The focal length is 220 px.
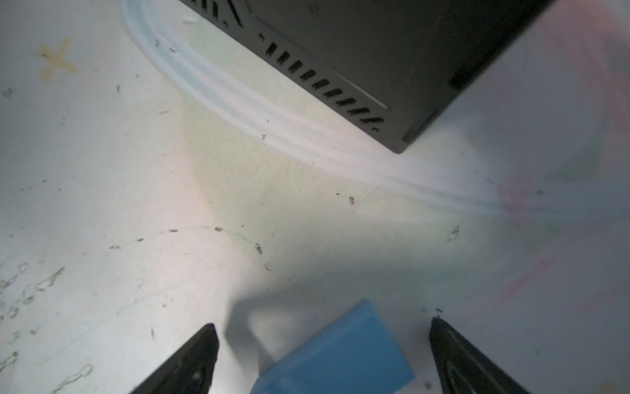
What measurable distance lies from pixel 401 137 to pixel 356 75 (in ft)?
0.093

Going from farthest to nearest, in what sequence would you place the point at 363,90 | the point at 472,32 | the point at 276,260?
the point at 276,260, the point at 363,90, the point at 472,32

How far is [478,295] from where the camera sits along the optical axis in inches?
3.79

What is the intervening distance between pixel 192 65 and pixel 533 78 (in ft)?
0.537

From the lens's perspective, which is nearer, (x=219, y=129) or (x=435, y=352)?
(x=435, y=352)

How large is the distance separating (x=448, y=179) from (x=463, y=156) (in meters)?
0.012

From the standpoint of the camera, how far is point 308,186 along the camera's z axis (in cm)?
10.5

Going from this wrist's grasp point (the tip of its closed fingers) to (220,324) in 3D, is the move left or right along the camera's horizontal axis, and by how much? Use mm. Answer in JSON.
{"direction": "left", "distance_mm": 49}

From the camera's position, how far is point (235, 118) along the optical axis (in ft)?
0.361

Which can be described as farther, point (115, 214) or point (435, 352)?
point (115, 214)

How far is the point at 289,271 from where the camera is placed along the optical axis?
103 mm

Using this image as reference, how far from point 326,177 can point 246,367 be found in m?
0.089

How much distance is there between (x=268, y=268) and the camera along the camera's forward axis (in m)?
0.103

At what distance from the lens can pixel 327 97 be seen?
0.098 meters

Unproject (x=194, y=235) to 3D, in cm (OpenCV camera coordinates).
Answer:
(-5.8, 1.6, 10.7)

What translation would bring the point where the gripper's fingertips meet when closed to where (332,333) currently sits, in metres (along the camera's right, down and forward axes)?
(0.003, 0.000, -0.003)

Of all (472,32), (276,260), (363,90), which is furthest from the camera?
(276,260)

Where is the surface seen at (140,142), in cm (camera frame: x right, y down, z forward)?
(-8.9, -2.8, 11.3)

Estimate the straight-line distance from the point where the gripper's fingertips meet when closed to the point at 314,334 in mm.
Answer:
9

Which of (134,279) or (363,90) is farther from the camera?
(134,279)

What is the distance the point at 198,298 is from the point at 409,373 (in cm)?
9.6

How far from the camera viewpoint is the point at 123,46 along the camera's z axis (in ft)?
0.384

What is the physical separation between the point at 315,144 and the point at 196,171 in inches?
2.38

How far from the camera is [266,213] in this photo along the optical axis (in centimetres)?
10.5

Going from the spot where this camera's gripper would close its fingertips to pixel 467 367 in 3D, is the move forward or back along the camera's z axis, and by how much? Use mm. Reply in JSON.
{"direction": "back", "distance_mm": 24}

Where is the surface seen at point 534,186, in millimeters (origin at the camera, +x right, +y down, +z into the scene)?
(97, -6, 98)

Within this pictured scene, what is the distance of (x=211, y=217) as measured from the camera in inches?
4.22
